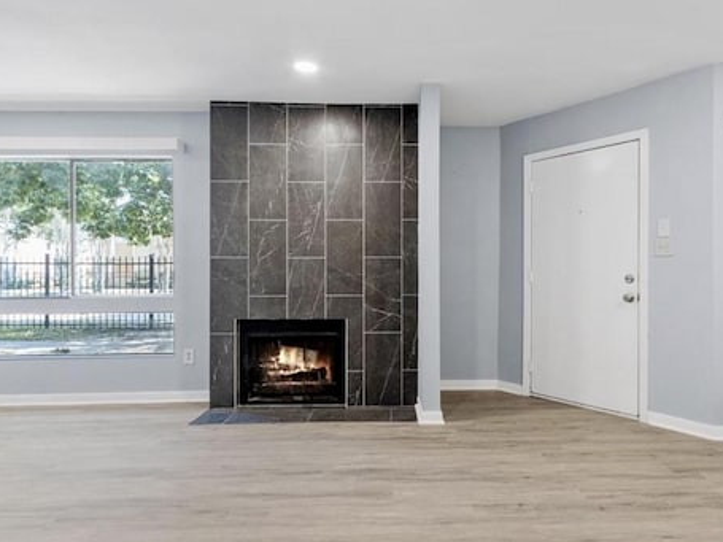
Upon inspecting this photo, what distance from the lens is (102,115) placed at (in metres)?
5.04

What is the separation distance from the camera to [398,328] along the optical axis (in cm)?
468

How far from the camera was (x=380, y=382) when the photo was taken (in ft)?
15.3

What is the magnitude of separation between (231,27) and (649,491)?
11.1 feet

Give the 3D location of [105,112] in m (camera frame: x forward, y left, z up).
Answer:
(5.04, 2.22, 1.39)

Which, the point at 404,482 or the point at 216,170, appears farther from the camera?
the point at 216,170

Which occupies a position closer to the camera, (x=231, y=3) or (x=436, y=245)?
(x=231, y=3)

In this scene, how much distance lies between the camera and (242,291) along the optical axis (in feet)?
15.5

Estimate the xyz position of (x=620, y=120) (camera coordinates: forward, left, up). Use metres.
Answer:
(4.22, -2.03, 1.18)

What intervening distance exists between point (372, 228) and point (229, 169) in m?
1.29

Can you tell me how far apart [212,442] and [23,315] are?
249 centimetres

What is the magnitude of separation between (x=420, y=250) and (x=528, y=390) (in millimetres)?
1830

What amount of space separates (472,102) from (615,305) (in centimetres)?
202

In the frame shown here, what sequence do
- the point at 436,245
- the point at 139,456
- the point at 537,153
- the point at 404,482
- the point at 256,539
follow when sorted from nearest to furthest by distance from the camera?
the point at 256,539 < the point at 404,482 < the point at 139,456 < the point at 436,245 < the point at 537,153

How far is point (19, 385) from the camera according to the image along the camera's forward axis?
198 inches

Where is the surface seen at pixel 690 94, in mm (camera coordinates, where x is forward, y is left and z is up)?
(3754, -2314, 1241)

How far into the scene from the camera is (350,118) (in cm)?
470

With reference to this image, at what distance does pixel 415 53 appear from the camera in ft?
11.6

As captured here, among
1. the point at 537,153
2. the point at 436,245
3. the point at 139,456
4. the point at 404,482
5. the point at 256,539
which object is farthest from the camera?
the point at 537,153

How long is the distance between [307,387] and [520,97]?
299cm

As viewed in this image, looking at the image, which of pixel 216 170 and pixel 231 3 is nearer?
pixel 231 3

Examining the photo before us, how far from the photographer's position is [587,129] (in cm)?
448

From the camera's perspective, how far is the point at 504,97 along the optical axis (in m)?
4.40
